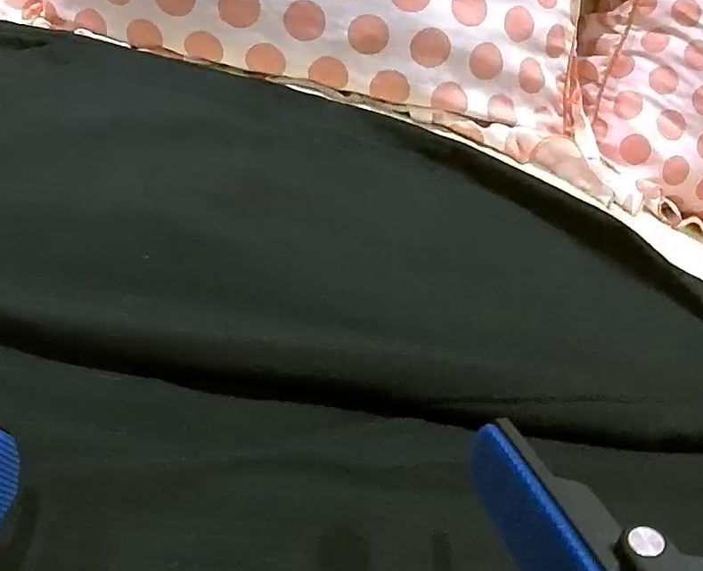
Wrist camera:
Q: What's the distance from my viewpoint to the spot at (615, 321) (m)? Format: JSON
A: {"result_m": 0.223}
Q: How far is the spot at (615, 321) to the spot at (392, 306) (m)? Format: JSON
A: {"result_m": 0.113}
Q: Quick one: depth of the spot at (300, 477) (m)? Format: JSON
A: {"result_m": 0.142}
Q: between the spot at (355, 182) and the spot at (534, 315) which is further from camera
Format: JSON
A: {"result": "spot at (355, 182)"}
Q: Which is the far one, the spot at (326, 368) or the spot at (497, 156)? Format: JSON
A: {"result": "spot at (497, 156)"}
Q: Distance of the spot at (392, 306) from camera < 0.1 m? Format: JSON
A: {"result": false}
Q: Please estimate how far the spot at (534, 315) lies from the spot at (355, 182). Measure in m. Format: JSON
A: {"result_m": 0.098}
